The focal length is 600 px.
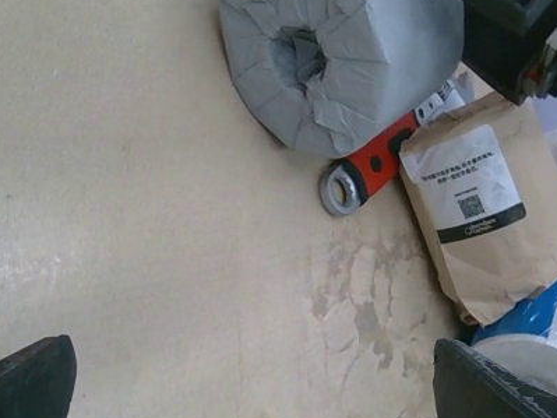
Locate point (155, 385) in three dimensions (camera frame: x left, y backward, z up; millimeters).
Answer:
(56, -270, -80)

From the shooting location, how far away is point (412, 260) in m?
0.45

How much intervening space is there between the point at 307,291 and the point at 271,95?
0.12m

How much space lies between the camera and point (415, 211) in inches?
18.14

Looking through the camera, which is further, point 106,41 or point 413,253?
point 413,253

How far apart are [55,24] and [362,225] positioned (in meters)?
0.23

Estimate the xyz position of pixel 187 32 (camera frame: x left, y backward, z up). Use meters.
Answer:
(0.050, -0.335, 0.095)

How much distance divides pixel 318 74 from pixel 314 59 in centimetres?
1.6

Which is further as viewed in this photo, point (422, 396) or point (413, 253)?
point (413, 253)

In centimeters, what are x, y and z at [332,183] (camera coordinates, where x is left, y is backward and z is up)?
(-3.5, -38.7, 1.6)

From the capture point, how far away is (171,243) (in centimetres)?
29.4

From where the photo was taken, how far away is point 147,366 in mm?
269

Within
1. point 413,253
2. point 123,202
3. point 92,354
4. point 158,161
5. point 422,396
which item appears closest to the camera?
point 92,354

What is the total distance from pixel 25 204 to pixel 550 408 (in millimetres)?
215

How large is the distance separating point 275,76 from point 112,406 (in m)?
0.19

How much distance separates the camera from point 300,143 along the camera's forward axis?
351mm

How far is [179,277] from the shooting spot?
0.962ft

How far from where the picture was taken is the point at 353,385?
0.37 m

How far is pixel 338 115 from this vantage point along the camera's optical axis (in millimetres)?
326

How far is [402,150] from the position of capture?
0.42m

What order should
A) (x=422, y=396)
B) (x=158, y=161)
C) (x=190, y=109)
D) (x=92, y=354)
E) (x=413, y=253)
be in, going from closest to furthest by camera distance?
(x=92, y=354) < (x=158, y=161) < (x=190, y=109) < (x=422, y=396) < (x=413, y=253)

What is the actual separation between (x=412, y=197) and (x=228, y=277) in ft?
0.57

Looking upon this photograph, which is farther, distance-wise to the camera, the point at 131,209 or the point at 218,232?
the point at 218,232
